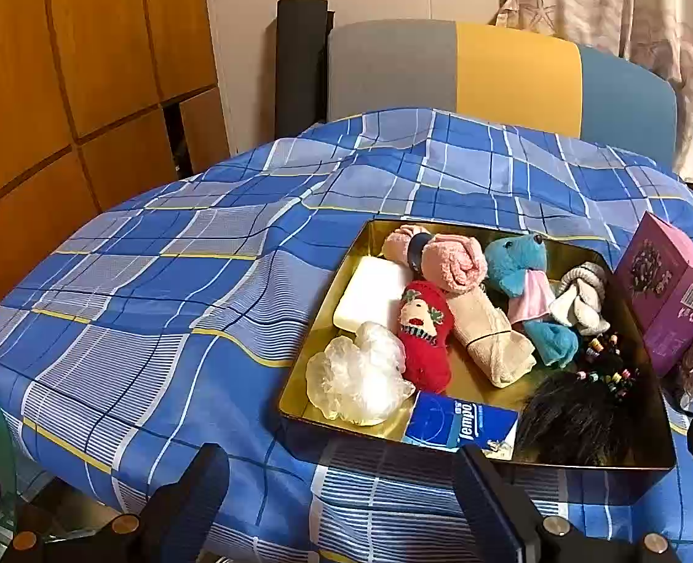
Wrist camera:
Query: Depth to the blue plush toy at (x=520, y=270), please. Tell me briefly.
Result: About 32.8 cm from the camera.
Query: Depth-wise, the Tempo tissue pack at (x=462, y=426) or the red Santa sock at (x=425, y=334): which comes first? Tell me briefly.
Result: The Tempo tissue pack is closer.
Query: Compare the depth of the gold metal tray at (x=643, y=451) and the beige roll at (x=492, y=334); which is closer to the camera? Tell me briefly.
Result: Closer: the gold metal tray
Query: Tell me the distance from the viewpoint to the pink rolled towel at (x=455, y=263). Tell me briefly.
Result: Approximately 30.8 cm.
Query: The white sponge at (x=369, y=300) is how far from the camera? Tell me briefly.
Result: That's 34.7 cm.
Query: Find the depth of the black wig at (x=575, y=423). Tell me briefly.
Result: The camera is 21.1 cm from the black wig at (x=575, y=423).
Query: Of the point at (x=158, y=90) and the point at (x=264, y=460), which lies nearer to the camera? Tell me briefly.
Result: The point at (x=264, y=460) is closer.
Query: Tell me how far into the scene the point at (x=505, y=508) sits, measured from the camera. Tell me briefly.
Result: 6.9 cm.
